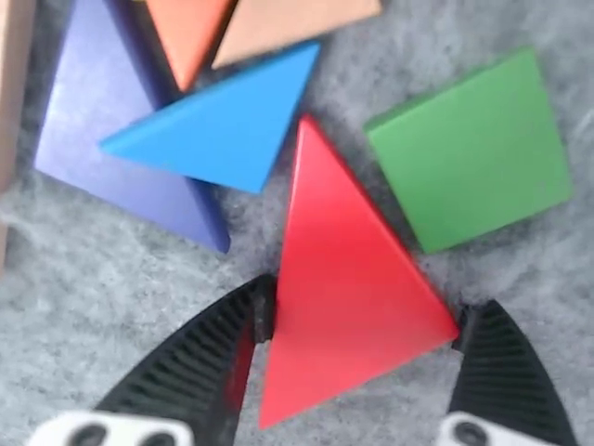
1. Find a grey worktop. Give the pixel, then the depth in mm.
[83, 307], 121 mm
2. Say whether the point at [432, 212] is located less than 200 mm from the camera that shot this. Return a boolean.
True
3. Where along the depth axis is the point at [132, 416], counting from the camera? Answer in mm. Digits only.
75
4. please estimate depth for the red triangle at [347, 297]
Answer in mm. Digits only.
107
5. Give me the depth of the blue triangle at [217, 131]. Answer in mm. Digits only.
86
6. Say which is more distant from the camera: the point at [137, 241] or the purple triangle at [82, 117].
point at [137, 241]
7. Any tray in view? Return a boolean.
False
